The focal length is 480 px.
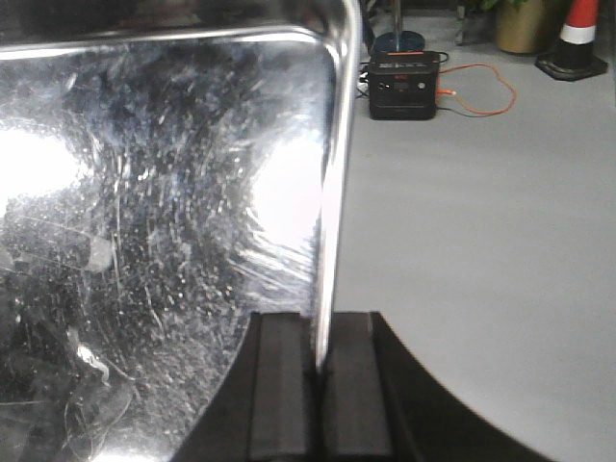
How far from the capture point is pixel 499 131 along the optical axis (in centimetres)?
208.3

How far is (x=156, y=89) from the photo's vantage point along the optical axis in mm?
227

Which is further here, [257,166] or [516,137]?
[516,137]

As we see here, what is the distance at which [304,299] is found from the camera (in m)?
0.171

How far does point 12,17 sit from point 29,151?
0.080 metres

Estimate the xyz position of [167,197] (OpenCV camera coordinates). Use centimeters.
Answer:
(-6.0, -0.8, 20.5)

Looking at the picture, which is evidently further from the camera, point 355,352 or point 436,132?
point 436,132

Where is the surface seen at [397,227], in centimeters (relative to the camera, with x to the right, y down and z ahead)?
(31.3, 4.2, 164.6)

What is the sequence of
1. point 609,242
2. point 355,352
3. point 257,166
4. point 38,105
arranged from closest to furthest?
point 355,352
point 257,166
point 38,105
point 609,242

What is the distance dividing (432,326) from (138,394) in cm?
119.4

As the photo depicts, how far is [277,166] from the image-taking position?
19.4 centimetres

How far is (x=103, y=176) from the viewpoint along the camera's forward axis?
215 mm

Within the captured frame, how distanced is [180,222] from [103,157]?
5.3 centimetres

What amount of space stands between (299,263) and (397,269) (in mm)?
1355

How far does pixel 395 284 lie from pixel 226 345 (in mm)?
1295

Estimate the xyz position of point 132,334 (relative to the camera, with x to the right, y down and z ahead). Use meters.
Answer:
(-0.068, 0.046, 0.187)

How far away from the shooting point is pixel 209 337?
0.182 m

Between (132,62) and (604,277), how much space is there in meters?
1.596

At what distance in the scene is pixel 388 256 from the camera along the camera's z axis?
1.557m

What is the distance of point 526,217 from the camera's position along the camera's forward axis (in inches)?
66.33

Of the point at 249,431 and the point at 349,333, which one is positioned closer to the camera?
the point at 249,431

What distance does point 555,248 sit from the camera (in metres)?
1.512

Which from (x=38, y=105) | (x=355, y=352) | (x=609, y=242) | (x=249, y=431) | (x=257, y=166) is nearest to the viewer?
(x=249, y=431)
